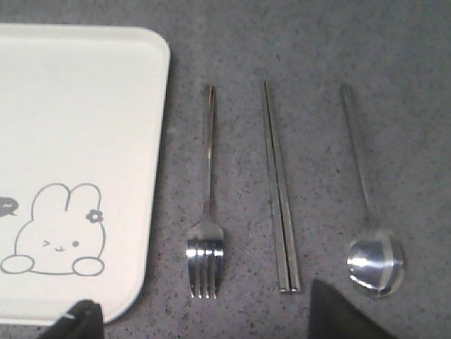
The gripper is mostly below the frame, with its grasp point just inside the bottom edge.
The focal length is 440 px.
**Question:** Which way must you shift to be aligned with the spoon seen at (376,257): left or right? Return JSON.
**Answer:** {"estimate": "right"}

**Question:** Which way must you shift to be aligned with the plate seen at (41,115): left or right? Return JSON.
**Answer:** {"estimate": "left"}

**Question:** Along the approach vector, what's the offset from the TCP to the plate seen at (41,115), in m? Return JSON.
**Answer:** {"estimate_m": 0.260}

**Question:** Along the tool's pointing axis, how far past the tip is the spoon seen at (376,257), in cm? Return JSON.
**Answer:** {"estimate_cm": 16.7}

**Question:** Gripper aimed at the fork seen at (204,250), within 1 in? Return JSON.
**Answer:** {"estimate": false}

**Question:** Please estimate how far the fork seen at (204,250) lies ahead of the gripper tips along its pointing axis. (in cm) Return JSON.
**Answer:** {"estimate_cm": 17.0}

